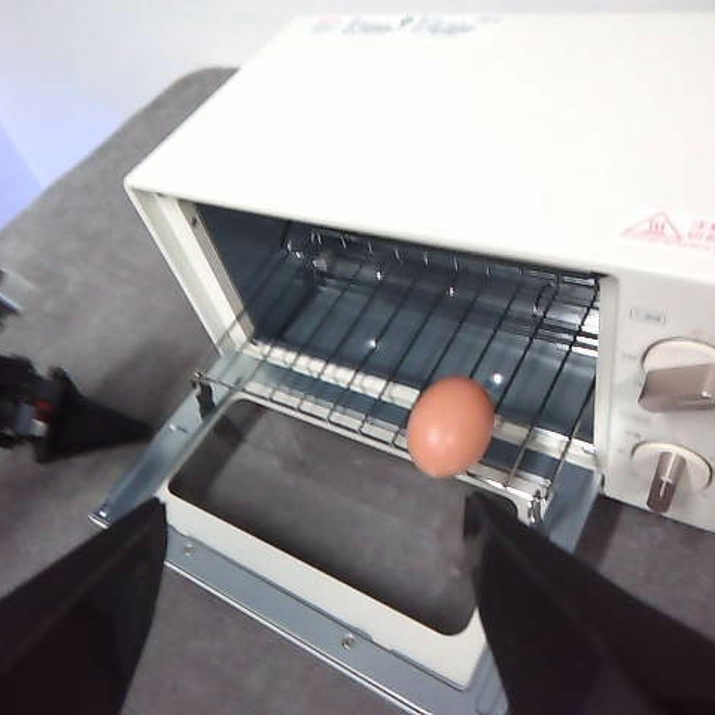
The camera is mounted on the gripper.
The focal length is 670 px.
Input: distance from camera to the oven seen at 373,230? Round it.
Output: 0.33 m
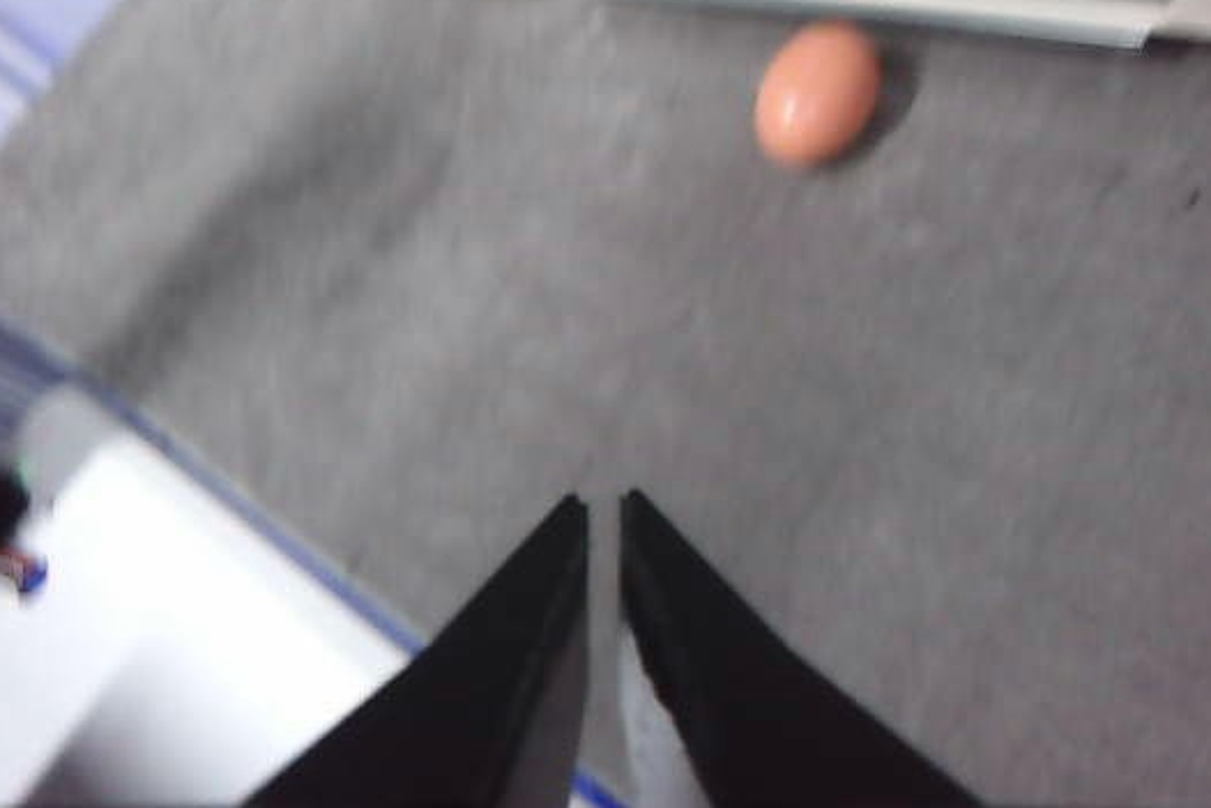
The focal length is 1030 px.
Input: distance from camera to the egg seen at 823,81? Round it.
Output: 0.39 m
